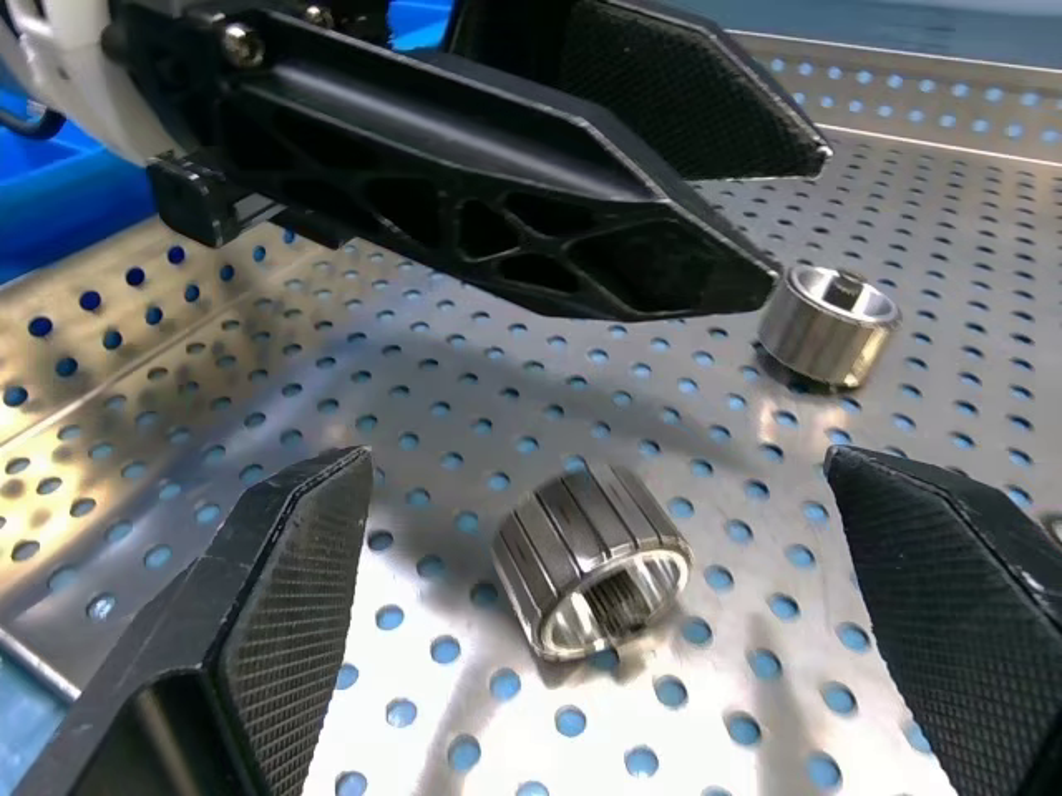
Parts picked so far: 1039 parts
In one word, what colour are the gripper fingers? Black.
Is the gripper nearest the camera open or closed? The gripper is open.
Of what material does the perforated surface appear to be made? It appears to be made of metal.
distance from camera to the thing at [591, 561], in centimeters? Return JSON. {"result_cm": 11.8}
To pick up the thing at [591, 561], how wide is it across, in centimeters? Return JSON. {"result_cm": 3.4}
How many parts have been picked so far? 1039 parts.
